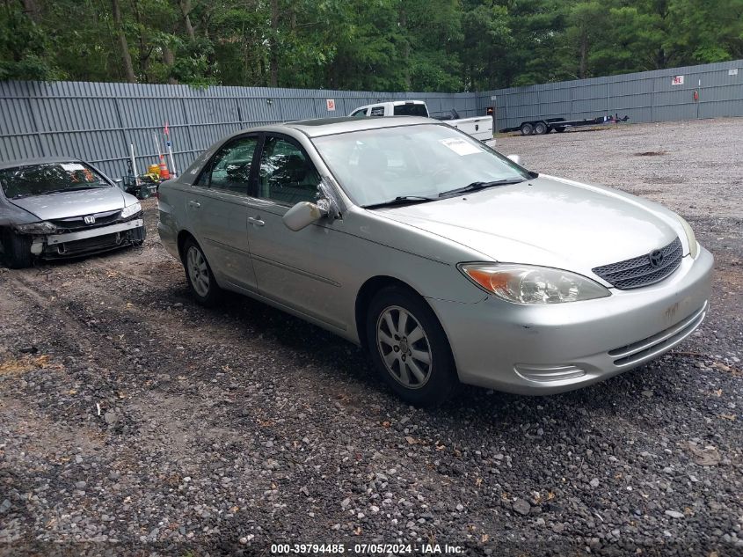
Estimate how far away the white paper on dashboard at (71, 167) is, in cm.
923.4
